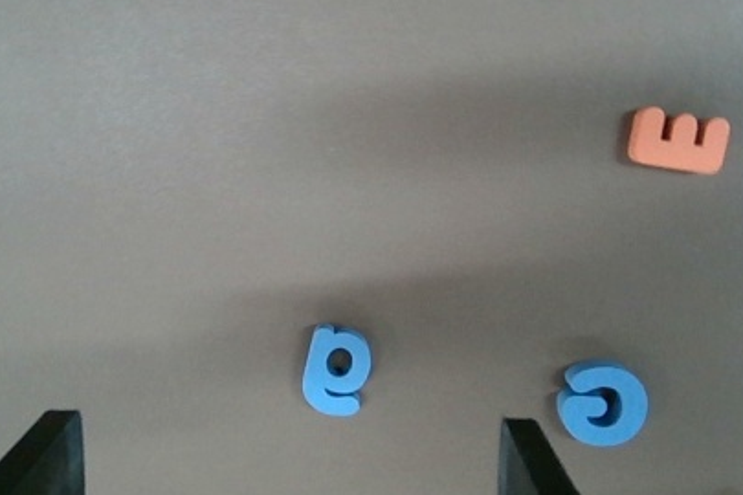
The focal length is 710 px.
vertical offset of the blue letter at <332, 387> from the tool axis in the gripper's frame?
down by 0.024 m
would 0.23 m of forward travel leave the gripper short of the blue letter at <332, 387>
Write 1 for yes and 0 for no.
0
